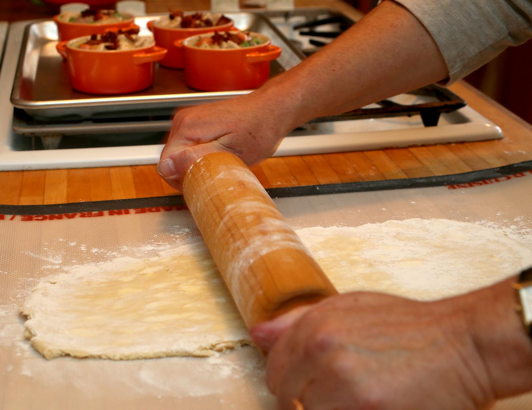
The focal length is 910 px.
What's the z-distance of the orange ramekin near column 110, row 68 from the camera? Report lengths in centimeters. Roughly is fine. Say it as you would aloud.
one hundred eighteen centimetres
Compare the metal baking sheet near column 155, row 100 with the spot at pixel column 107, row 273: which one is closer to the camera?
the spot at pixel column 107, row 273
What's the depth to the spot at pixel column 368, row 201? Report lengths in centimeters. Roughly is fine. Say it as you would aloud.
one hundred two centimetres
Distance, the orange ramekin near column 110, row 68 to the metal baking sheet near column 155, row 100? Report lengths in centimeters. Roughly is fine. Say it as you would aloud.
eight centimetres
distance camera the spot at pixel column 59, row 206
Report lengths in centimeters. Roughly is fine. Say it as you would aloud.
ninety-nine centimetres
